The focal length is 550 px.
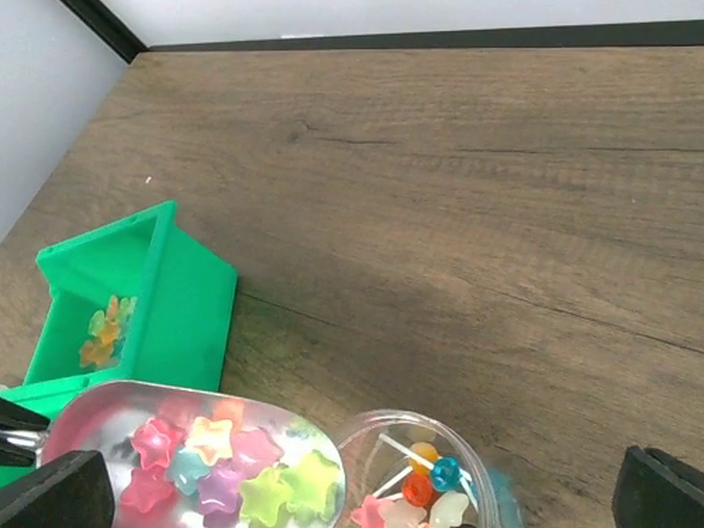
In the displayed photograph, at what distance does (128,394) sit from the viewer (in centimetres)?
21.4

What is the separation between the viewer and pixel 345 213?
37.9 centimetres

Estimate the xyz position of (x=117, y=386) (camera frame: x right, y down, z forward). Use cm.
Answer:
(-9.2, 4.8, 21.3)

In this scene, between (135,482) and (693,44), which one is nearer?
(135,482)

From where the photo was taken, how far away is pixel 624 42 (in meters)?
0.34

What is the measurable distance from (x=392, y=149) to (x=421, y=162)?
0.03 m

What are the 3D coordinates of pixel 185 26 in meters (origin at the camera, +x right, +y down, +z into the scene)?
(-0.198, -0.282, 0.658)

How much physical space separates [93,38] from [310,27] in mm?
378

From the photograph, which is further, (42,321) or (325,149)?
(42,321)

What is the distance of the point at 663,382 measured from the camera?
0.753ft

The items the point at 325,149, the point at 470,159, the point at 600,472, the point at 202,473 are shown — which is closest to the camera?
the point at 202,473

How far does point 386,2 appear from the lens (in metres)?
0.45

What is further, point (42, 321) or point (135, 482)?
point (42, 321)

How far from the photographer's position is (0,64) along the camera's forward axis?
67.1cm

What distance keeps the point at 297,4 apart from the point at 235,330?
1.038ft

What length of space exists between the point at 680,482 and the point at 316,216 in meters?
0.33

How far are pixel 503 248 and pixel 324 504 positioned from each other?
0.17m

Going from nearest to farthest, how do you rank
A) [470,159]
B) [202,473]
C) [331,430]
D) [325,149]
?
[202,473], [331,430], [470,159], [325,149]

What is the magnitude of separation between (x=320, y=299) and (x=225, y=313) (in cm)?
7.3

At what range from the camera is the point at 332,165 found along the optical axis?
1.347 feet

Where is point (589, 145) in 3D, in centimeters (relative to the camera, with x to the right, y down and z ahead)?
(13.2, -6.6, 30.7)

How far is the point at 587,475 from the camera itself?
0.744 feet

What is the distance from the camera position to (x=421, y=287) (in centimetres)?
31.7
